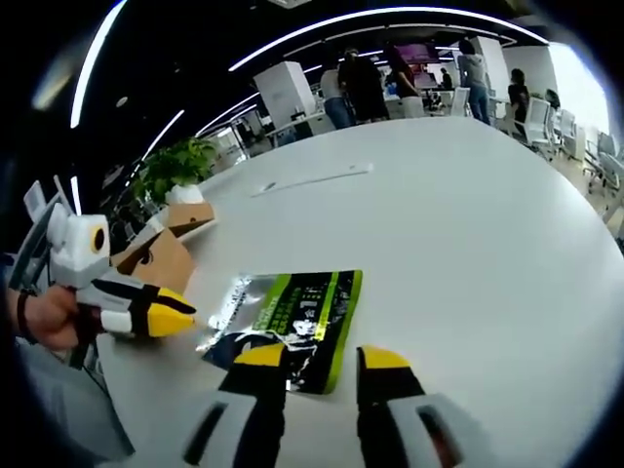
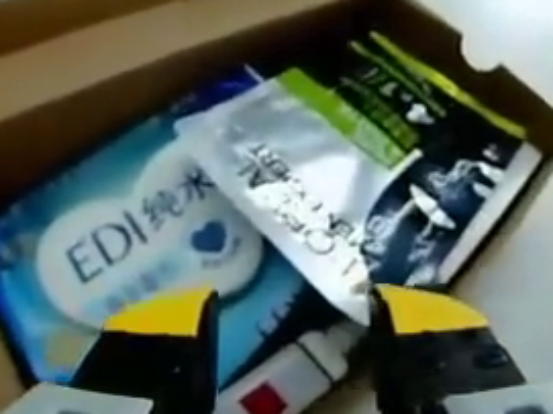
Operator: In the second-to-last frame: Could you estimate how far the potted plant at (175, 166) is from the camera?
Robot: Roughly 55.7 cm
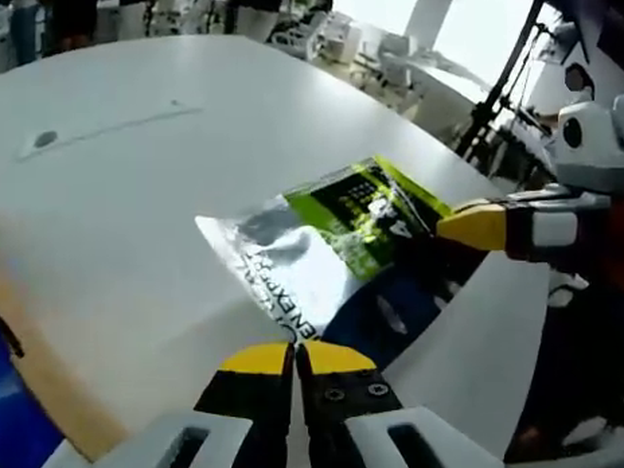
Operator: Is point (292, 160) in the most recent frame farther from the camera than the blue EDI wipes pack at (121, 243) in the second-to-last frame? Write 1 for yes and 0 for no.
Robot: 1
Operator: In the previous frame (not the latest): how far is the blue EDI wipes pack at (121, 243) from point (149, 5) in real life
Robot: Roughly 21.1 cm
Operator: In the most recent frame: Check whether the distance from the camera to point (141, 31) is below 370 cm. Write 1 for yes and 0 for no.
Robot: 1
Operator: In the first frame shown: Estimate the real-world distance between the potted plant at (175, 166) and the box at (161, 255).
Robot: Roughly 51.6 cm
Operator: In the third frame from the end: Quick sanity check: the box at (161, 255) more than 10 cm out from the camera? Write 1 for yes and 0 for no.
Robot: 1
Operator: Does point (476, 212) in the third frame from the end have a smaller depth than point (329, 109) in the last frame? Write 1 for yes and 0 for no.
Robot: 1
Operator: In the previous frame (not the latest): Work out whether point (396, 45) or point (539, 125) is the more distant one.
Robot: Point (396, 45)
